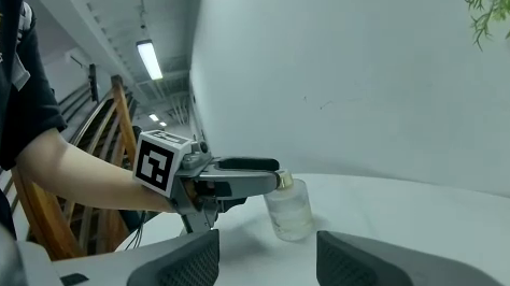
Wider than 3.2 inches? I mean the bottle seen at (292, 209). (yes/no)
No
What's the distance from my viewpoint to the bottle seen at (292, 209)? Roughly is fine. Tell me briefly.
Seen from the camera, the bottle seen at (292, 209) lies at a depth of 9 inches.
